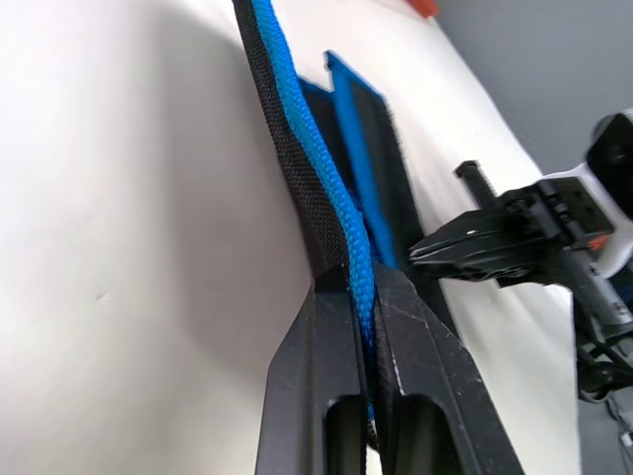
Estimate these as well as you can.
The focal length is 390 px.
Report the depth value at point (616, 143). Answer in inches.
7.7 inches or so.
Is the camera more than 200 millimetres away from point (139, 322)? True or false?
false
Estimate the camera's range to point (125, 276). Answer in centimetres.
Somewhere near 11.1 centimetres.
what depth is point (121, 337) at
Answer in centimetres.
The depth is 10.2 centimetres.
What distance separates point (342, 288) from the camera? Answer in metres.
Its depth is about 0.077 metres.
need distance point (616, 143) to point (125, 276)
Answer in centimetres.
About 23.1 centimetres, straight-line.
